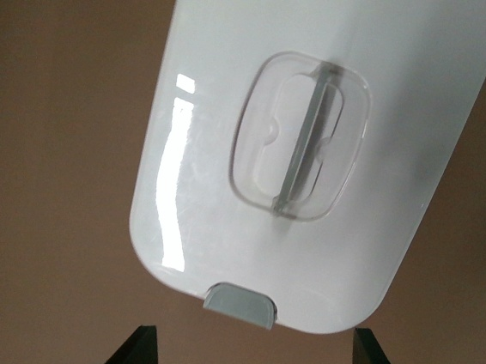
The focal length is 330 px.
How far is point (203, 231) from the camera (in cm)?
28.7
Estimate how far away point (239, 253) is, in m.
0.290
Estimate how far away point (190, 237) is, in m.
0.290
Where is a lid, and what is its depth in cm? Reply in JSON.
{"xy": [215, 129], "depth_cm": 26.7}
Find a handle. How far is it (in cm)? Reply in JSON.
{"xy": [302, 142], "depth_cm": 26.6}
